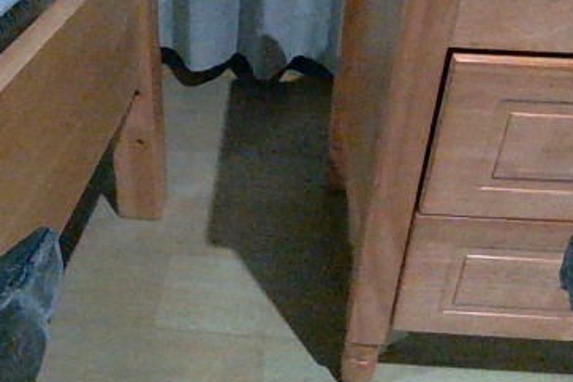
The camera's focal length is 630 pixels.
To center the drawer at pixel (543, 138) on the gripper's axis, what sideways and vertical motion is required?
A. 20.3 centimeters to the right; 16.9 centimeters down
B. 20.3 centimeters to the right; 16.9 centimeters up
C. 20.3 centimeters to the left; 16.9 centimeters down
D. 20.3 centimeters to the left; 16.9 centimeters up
A.

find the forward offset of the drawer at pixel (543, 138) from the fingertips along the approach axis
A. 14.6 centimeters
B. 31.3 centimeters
B.

